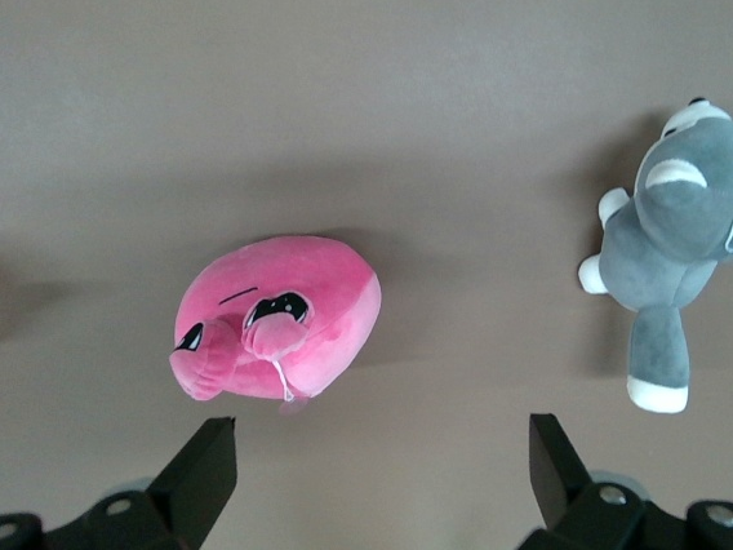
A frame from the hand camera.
1. Is the pink toy near [279, 314] left or right of the robot hand?
left
2. How far in the gripper's pointing direction does the pink toy near [279, 314] lie beyond the fingertips? I need it in mm. No need to be exact.
roughly 186 mm
